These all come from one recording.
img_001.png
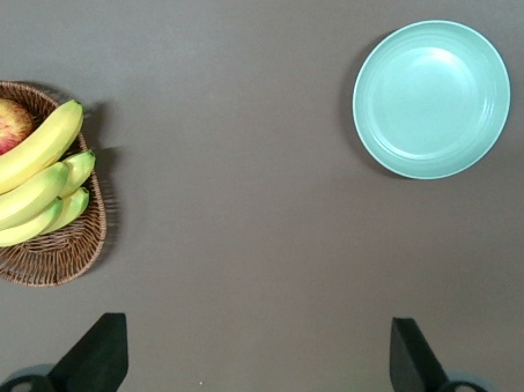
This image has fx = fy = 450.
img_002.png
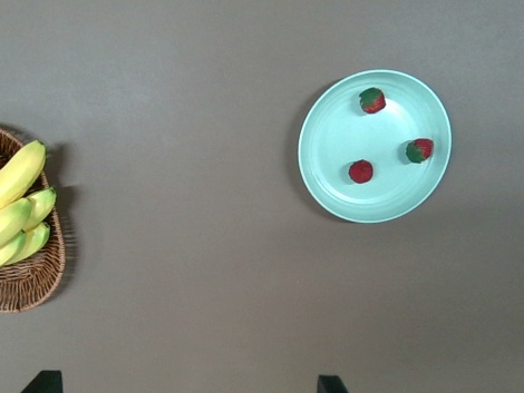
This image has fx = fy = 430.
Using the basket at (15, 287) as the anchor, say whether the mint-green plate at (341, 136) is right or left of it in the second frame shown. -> right
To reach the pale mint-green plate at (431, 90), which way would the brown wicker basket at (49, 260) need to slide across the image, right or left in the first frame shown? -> right
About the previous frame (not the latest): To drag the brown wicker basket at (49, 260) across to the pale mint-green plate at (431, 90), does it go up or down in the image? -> up
